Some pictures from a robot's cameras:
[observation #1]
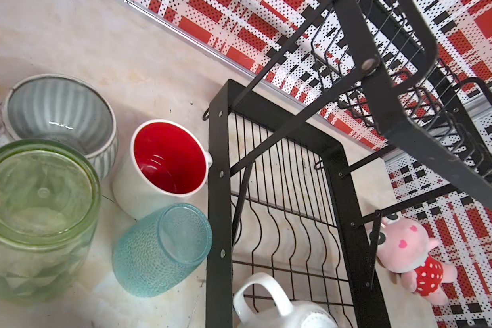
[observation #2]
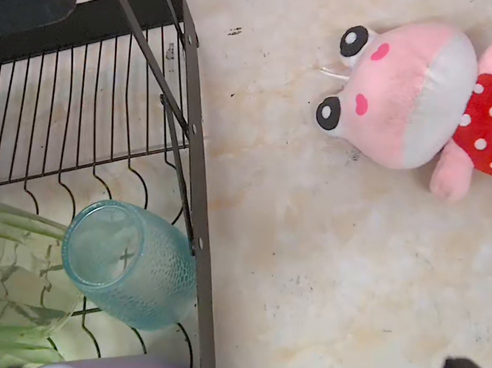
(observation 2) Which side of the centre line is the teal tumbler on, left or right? left
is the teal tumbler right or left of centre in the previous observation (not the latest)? left
